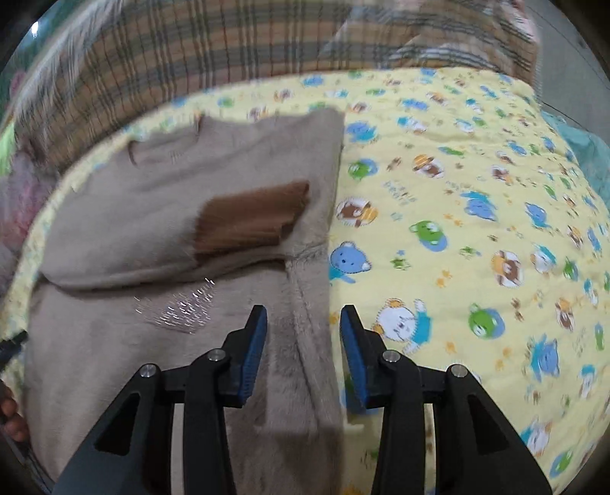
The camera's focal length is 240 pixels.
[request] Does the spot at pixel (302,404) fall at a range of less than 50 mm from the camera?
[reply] no
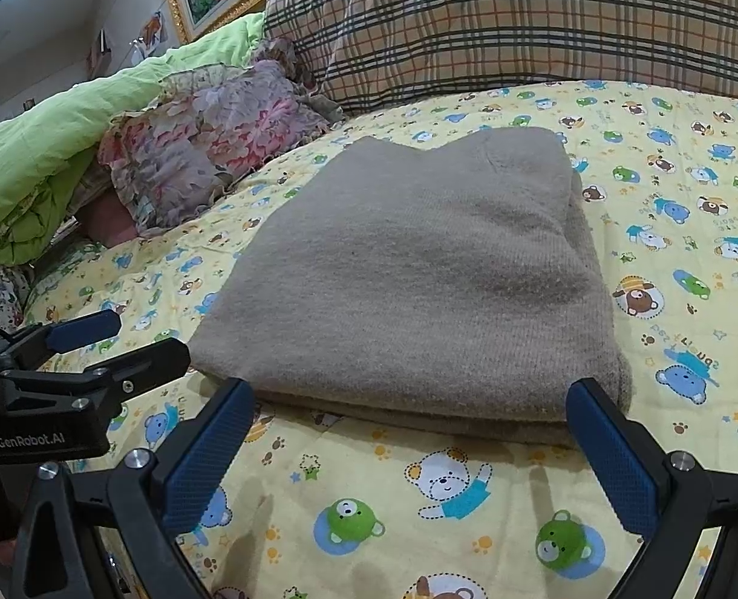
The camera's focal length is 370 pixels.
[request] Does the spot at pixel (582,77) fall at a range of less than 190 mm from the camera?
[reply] no
